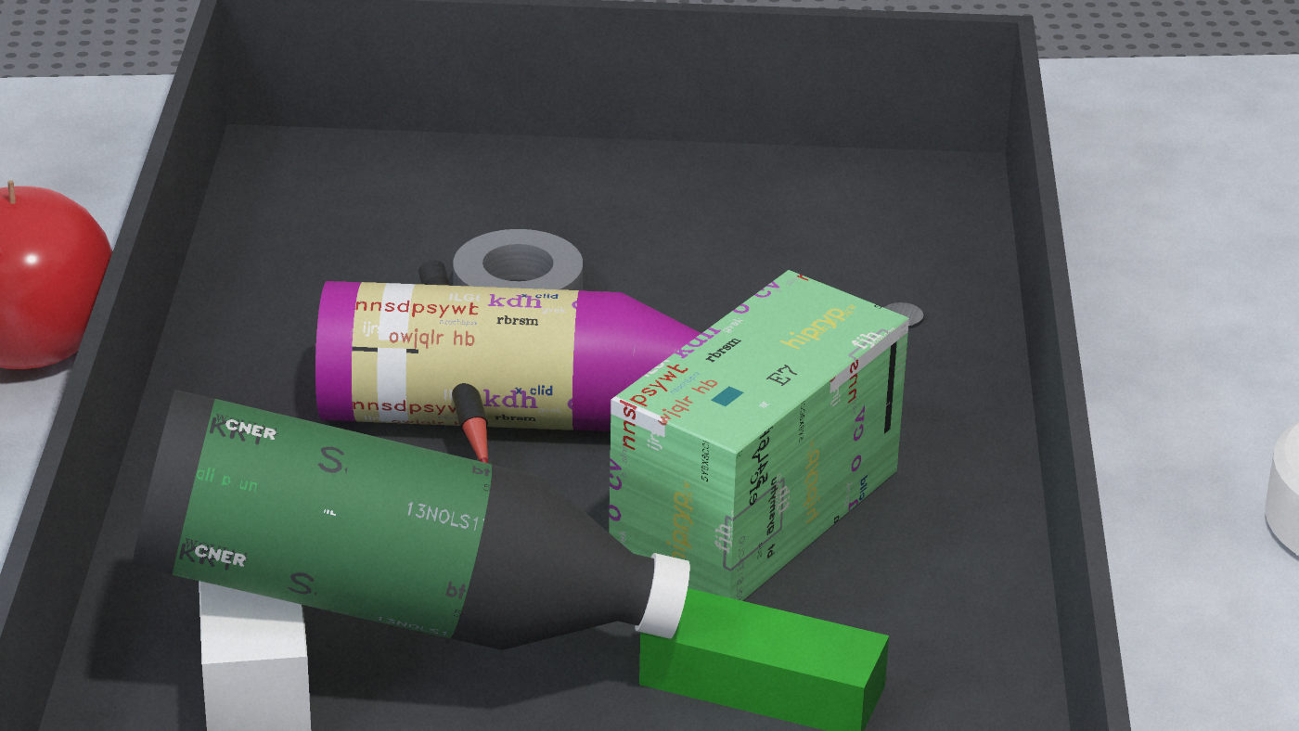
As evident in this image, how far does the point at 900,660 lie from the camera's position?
120.6cm

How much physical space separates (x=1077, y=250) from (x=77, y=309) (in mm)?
467

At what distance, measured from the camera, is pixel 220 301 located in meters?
1.41

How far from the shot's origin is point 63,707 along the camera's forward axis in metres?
1.17

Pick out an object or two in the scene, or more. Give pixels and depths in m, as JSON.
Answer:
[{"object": "box", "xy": [758, 433], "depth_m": 1.196}]

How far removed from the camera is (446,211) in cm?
148.0

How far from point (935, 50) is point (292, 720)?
20.91 inches

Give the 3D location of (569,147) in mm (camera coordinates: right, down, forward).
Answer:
(-39, -107, 1534)

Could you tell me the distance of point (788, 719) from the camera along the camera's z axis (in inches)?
46.21

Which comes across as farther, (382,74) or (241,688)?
(382,74)

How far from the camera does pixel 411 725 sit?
116.8cm

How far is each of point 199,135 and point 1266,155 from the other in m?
0.52

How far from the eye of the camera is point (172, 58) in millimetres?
3091

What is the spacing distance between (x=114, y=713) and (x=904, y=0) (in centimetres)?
217.3

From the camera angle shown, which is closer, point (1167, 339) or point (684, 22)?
point (1167, 339)

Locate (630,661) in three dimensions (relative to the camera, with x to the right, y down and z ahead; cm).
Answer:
(-0.7, 11.4, 120.2)

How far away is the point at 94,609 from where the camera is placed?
1.22 meters

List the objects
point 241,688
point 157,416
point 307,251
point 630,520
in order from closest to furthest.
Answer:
point 241,688 → point 630,520 → point 157,416 → point 307,251
